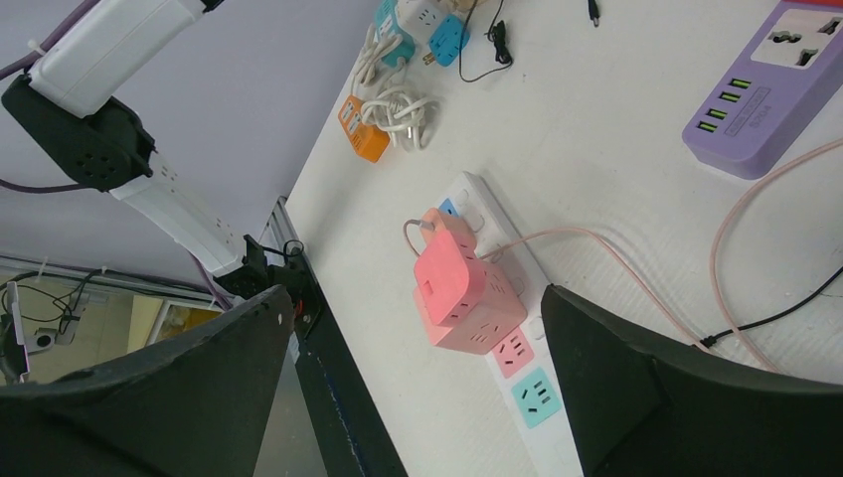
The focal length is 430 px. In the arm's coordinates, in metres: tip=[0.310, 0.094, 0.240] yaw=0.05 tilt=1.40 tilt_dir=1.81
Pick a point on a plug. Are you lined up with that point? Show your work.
Plug: pixel (779, 83)
Going straight down, the gripper lands at: (669, 362)
Error right in the image ≈ 0.108 m
Error up in the image ≈ 0.144 m
Image right, in the arm's axes = (cos(yaw), sin(yaw)) = (cos(0.05), sin(0.05)) = (0.999, 0.050)
Image up, in the arm's axes = (-sin(yaw), cos(yaw)) = (-0.050, 0.999)
Move = error right * image right + error up * image up = 0.108 * (0.999, 0.050) + 0.144 * (-0.050, 0.999) = (0.101, 0.149) m
Goal = tip + move = (0.310, 0.094) + (0.101, 0.149) = (0.411, 0.243) m
Distance to move = sqrt(0.101^2 + 0.149^2) = 0.180 m
Lined up (within 0.02 m)? 0.180 >= 0.02, so no
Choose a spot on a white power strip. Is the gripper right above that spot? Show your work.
White power strip: pixel (469, 201)
Going straight down, the gripper lands at: (669, 362)
Error right in the image ≈ -0.139 m
Error up in the image ≈ 0.173 m
Image right, in the arm's axes = (cos(yaw), sin(yaw)) = (cos(0.05), sin(0.05)) = (0.999, 0.050)
Image up, in the arm's axes = (-sin(yaw), cos(yaw)) = (-0.050, 0.999)
Move = error right * image right + error up * image up = -0.139 * (0.999, 0.050) + 0.173 * (-0.050, 0.999) = (-0.148, 0.166) m
Goal = tip + move = (0.310, 0.094) + (-0.148, 0.166) = (0.162, 0.260) m
Distance to move = sqrt((-0.148)^2 + 0.166^2) = 0.222 m
Lined up (within 0.02 m)? 0.222 >= 0.02, so no
